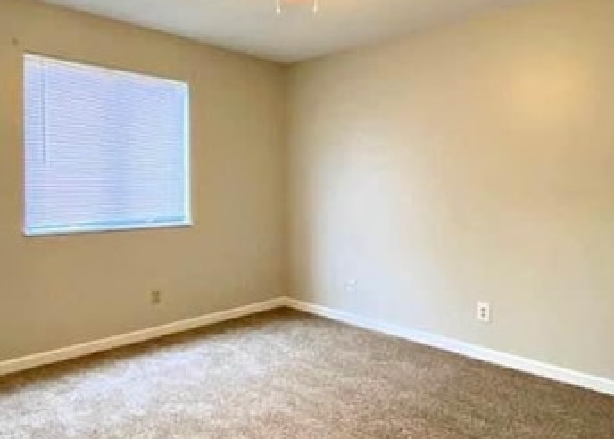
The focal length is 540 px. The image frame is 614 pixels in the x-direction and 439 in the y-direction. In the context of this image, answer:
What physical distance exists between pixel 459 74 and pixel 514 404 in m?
2.15

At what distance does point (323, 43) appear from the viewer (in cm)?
427

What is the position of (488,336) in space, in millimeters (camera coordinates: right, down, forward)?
(1229, 786, 3640)

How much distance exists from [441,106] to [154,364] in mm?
2621

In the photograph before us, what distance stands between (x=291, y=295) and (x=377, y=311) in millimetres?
1042

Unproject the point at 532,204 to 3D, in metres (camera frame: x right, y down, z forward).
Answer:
(1.43, -0.10, 3.37)

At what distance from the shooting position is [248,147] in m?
4.76

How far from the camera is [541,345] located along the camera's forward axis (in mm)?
3378

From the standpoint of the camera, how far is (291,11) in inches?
139

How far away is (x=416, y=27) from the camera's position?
12.5 feet

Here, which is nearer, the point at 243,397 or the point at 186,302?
the point at 243,397

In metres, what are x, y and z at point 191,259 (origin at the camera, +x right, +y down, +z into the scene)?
(-0.92, 0.32, 4.42)

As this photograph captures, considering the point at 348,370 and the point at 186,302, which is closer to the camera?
the point at 348,370

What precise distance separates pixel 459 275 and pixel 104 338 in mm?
2541

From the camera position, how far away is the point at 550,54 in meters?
3.22

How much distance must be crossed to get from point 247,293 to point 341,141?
1.57 metres

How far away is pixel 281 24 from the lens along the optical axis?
3782 mm

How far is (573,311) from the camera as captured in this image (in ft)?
10.6

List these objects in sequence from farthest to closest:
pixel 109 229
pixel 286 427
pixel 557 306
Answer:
1. pixel 109 229
2. pixel 557 306
3. pixel 286 427

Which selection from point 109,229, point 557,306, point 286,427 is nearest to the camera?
point 286,427

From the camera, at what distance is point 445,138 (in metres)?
3.80

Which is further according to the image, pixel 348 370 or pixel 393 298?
pixel 393 298

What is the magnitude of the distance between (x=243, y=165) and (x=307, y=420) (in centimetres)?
253
